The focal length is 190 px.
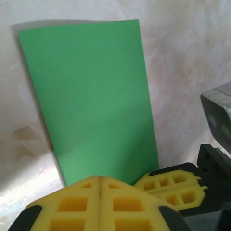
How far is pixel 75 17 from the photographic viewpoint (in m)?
0.11

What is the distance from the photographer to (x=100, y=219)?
0.189 feet

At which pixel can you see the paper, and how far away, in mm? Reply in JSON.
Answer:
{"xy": [92, 92], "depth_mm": 126}

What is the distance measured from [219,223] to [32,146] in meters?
0.13

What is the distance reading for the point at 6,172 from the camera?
9.2 centimetres

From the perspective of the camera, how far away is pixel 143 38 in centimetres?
15.6

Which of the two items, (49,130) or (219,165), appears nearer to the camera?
(49,130)

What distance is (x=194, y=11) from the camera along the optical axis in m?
0.21

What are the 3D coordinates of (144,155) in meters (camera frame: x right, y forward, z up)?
(0.025, 0.173, -0.036)

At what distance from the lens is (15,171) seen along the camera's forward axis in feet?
0.31

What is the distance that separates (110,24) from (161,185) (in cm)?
13.2

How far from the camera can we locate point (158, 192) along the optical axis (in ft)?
0.48

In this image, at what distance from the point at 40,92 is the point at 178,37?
15.2cm

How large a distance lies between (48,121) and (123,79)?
6.7 cm

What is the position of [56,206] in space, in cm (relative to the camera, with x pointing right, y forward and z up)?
(-2.0, 6.4, -3.2)

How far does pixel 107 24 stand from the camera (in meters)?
0.13

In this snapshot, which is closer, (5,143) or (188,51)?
(5,143)

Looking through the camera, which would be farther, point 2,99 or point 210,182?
point 210,182
